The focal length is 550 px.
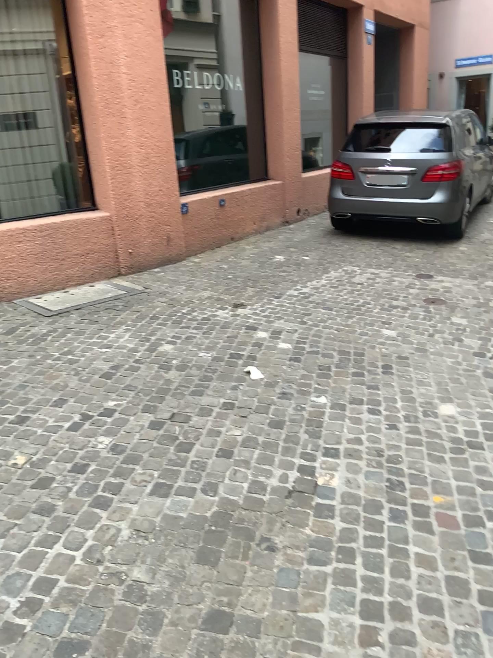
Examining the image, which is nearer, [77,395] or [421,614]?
[421,614]

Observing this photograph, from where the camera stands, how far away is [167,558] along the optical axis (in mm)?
2021

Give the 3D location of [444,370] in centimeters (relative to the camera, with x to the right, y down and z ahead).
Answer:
(129, 31, 355)

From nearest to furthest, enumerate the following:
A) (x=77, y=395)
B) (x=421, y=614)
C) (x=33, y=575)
1. (x=421, y=614)
2. (x=33, y=575)
3. (x=77, y=395)

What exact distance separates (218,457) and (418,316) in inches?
97.9

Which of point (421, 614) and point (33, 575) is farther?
point (33, 575)

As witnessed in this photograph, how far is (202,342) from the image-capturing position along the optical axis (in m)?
3.92

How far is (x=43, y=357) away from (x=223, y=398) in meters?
1.31

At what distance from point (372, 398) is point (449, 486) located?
2.64ft

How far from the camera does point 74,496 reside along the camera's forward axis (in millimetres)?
2320

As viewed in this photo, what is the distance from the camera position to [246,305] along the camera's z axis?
465 cm

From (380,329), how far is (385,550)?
7.61 feet

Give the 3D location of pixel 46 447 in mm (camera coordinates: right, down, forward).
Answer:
(-963, 606, 2641)

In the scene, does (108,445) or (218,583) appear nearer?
(218,583)

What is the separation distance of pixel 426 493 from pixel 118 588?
4.42ft

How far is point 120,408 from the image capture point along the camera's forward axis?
3.02m

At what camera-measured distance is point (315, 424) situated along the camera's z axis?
292 cm

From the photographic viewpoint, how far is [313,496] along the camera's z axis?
237 centimetres

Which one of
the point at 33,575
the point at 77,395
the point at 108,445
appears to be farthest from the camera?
the point at 77,395

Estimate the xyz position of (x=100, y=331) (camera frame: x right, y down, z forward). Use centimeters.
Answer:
(-108, 7, 406)

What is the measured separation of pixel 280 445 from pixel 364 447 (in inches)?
16.6

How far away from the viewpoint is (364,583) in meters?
1.93

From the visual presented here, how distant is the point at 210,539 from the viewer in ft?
6.92
